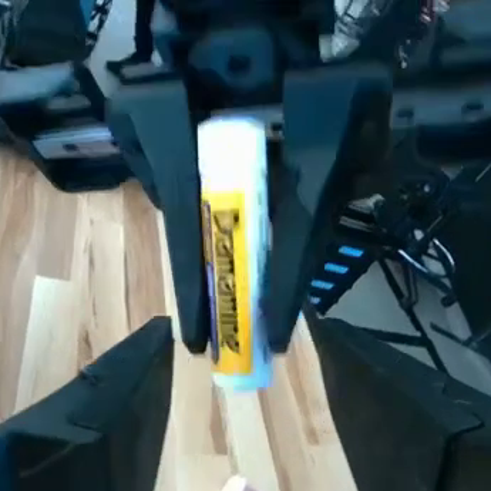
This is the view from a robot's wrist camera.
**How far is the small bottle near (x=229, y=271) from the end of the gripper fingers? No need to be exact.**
Close to 1 in.

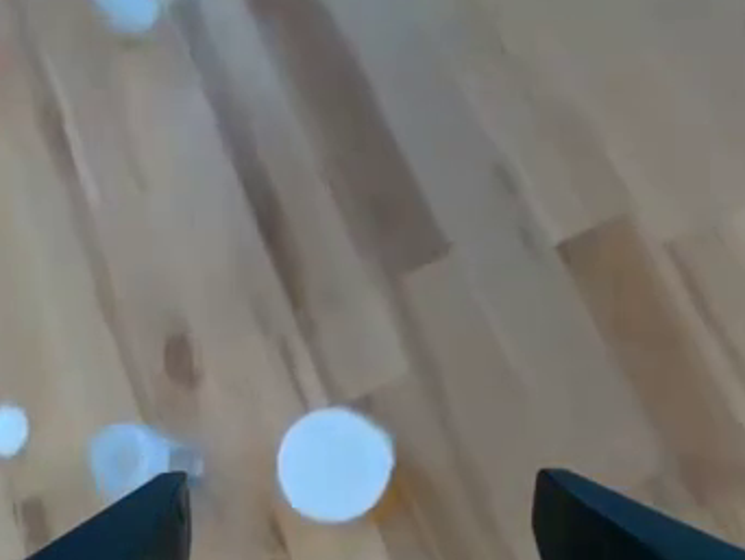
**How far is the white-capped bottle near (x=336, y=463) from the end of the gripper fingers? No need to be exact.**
Close to 7 in.

